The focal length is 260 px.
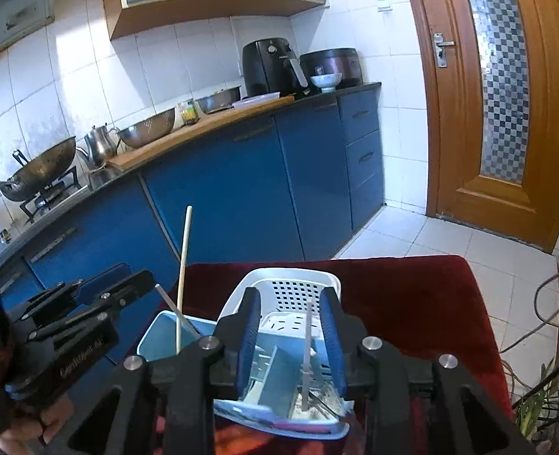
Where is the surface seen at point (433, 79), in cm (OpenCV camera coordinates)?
(75.2, -73.8, 95.6)

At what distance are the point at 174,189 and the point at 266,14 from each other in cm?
127.3

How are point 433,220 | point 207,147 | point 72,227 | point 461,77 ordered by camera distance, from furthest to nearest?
1. point 433,220
2. point 461,77
3. point 207,147
4. point 72,227

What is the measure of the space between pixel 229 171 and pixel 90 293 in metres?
0.63

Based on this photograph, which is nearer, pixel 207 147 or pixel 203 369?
pixel 203 369

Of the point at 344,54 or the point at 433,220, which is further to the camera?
the point at 433,220

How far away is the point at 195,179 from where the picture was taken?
68.5 cm

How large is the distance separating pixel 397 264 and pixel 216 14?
53.03 inches

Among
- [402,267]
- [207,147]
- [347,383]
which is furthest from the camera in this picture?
[207,147]

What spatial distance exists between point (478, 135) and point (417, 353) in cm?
122.0

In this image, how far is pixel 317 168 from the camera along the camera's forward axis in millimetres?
1039

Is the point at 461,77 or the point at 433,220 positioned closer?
the point at 461,77

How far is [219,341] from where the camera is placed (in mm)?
78

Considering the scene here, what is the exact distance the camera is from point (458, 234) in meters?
1.19

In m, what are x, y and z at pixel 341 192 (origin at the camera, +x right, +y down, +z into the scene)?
(0.295, -0.168, 1.210)

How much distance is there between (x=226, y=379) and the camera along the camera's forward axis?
67mm

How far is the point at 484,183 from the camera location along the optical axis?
3.382 ft

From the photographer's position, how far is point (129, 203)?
57.0 centimetres

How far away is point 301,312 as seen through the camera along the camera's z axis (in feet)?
1.22

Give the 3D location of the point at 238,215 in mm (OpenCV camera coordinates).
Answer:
(-131, -38, 825)

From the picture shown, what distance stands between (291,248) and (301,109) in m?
0.55

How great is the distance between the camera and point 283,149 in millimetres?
883

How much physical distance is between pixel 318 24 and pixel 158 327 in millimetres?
1678
